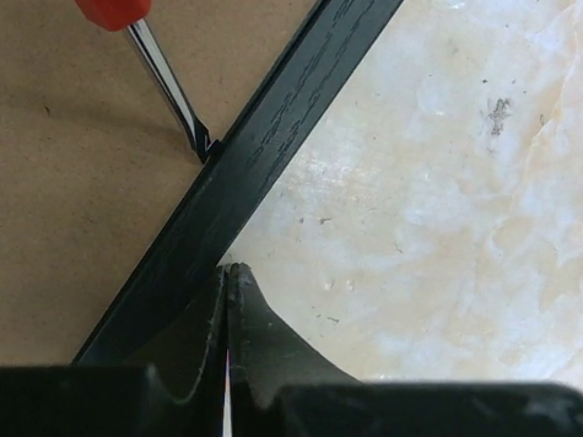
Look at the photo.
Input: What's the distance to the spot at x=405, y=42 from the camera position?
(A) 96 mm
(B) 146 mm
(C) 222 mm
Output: (B) 146 mm
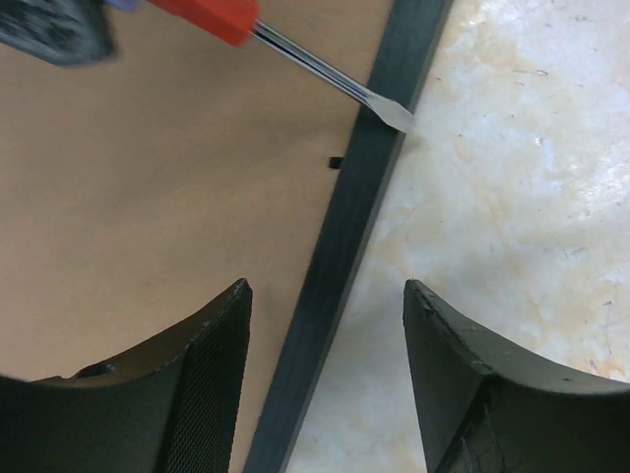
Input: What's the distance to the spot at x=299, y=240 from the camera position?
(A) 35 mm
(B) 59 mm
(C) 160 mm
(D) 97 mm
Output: (C) 160 mm
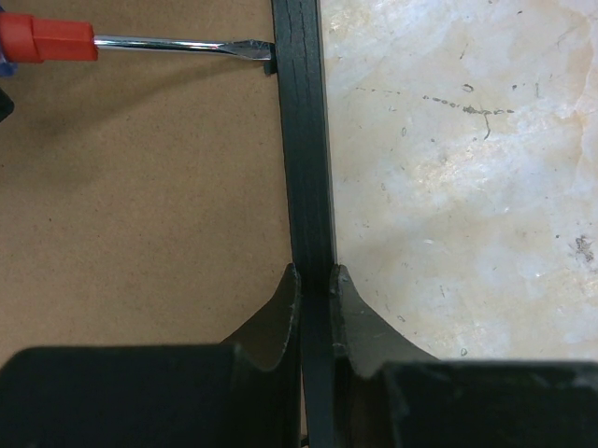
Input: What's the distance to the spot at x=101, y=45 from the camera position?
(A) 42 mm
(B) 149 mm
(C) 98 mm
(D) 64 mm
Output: (B) 149 mm
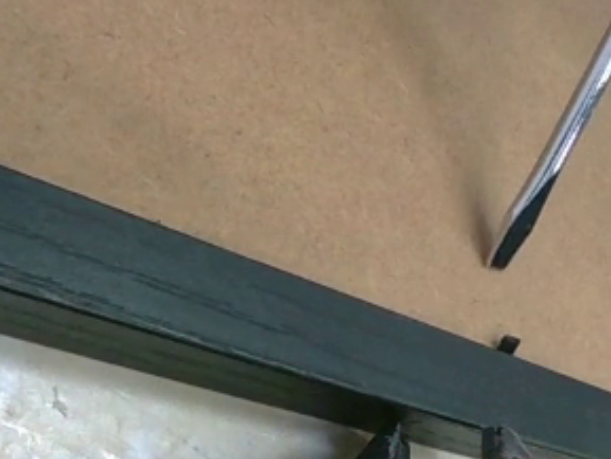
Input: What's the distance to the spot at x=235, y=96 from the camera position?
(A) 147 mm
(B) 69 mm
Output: (A) 147 mm
